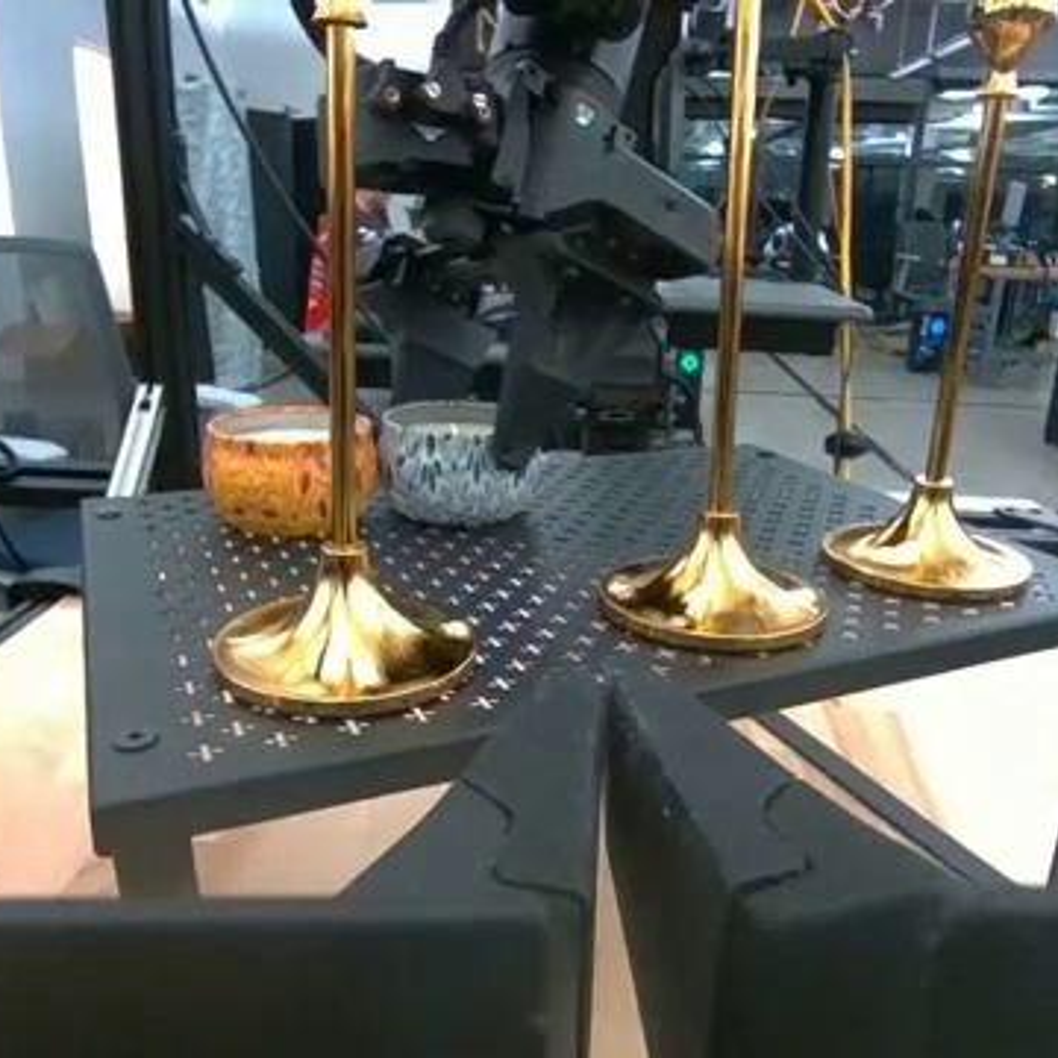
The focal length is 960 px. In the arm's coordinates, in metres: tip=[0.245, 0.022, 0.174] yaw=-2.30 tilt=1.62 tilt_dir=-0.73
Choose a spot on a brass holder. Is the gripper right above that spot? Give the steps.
Brass holder: at (339, 650)
Going straight down, the gripper lands: below the image
Error right in the image ≈ -0.051 m
Error up in the image ≈ 0.109 m
Image right, in the arm's axes = (cos(yaw), sin(yaw)) = (cos(-2.30), sin(-2.30)) = (-0.666, -0.746)
Image up, in the arm's axes = (-sin(yaw), cos(yaw)) = (0.746, -0.666)
Move = error right × image right + error up × image up = -0.051 × (-0.666, -0.746) + 0.109 × (0.746, -0.666) = (0.115, -0.035) m
Target = tip + move = (0.245, 0.022) + (0.115, -0.035) = (0.360, -0.013) m
Length of the move = √(0.115² + (-0.035)²) = 0.120 m
Lined up (within 0.02 m)? 0.120 ≥ 0.02, so no
